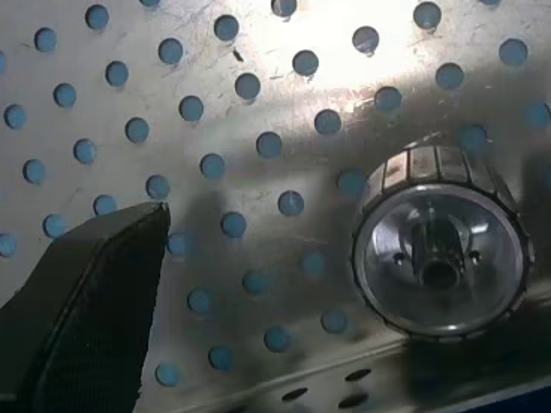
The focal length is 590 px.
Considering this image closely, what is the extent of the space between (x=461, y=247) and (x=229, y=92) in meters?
0.064

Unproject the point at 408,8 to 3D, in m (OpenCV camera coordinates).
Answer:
(0.030, -0.044, 0.129)

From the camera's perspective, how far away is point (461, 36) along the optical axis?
127 millimetres

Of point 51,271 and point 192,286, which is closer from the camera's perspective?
point 51,271

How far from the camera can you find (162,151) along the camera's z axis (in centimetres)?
14.2

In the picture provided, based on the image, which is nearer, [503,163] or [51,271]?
[51,271]

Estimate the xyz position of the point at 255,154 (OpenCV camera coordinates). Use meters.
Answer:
(-0.004, -0.012, 0.138)

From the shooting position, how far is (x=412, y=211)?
4.44 inches

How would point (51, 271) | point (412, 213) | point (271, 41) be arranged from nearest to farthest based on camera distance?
point (51, 271), point (412, 213), point (271, 41)

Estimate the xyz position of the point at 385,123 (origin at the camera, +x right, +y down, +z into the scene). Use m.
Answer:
(0.025, -0.019, 0.132)

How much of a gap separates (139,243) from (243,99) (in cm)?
5.7

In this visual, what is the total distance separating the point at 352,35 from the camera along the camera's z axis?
0.132 m

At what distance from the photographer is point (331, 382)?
140 mm

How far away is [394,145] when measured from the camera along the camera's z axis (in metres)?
0.132

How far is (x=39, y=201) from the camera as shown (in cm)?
15.0

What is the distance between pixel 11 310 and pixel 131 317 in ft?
0.063

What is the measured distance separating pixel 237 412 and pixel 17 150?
84 mm

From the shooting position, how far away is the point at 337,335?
0.140m

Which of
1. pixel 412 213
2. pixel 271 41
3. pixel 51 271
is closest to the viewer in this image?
pixel 51 271

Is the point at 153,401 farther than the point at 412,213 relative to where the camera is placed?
Yes

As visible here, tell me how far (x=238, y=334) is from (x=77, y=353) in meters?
0.077

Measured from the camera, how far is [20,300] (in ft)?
0.239
